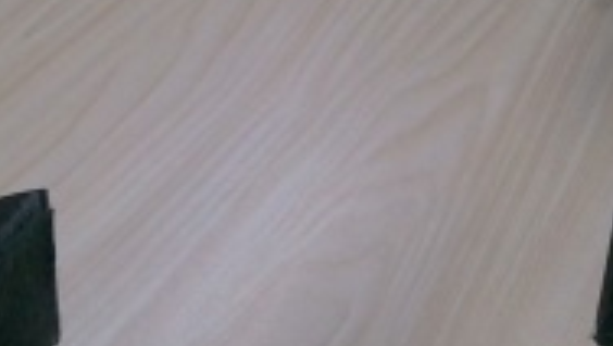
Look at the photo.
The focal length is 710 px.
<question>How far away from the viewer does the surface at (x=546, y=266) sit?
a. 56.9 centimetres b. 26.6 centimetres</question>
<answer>b</answer>
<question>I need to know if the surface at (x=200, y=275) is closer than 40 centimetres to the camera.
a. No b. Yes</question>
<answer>b</answer>
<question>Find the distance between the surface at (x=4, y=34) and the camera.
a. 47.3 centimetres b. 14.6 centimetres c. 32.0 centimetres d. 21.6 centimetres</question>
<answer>c</answer>
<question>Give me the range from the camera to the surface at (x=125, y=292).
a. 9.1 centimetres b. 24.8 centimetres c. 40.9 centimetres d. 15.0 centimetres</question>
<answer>b</answer>
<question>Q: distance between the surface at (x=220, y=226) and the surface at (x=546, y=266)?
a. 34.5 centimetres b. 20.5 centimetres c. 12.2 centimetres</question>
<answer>c</answer>
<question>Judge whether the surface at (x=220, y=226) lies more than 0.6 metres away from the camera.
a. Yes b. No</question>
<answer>b</answer>
